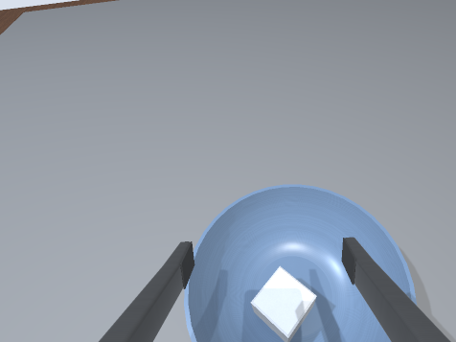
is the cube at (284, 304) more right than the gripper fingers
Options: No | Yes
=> Yes
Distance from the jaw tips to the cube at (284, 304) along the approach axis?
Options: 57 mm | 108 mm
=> 57 mm
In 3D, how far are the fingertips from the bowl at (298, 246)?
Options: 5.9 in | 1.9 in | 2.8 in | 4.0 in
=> 5.9 in
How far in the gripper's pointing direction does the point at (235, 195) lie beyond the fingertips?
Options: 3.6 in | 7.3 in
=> 7.3 in
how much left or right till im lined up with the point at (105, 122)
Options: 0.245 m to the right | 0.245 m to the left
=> 0.245 m to the left
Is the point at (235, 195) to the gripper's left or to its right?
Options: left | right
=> left
